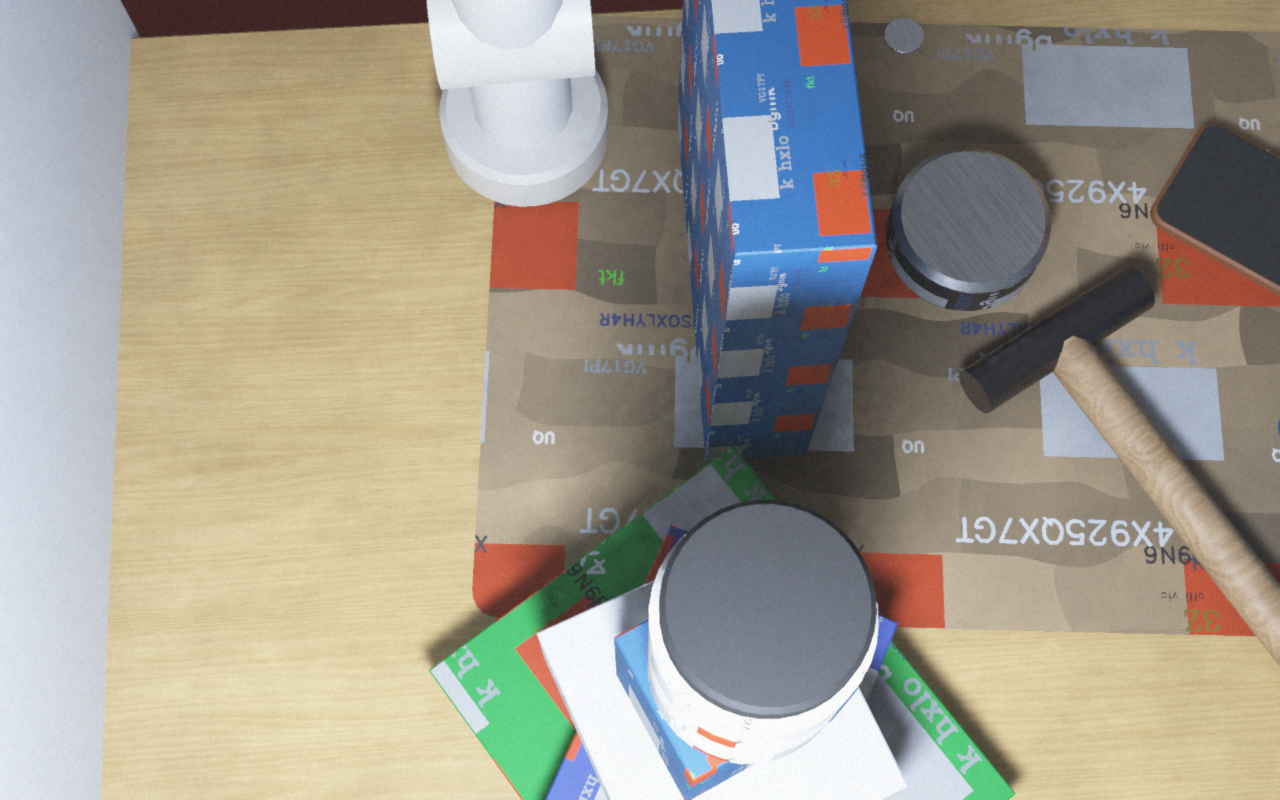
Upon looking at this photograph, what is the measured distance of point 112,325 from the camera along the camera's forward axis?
89.6cm

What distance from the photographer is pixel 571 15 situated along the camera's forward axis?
31.05 inches

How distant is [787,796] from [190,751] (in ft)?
1.038

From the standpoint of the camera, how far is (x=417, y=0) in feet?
5.589

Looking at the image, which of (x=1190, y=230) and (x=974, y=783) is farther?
(x=1190, y=230)

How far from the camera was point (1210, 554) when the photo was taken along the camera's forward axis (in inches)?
33.38

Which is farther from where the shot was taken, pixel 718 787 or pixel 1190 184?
pixel 1190 184

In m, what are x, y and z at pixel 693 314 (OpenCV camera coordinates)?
(0.029, -0.047, 0.909)

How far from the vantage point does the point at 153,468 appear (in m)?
0.883

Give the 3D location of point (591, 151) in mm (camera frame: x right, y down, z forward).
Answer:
(-26, -135, 907)

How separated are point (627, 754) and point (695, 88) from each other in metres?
0.307

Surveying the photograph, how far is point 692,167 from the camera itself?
840mm

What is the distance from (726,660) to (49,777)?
1.284 ft

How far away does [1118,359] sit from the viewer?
90.4cm

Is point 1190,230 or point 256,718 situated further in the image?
point 1190,230

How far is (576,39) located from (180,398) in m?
0.293

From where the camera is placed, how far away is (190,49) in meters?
0.963
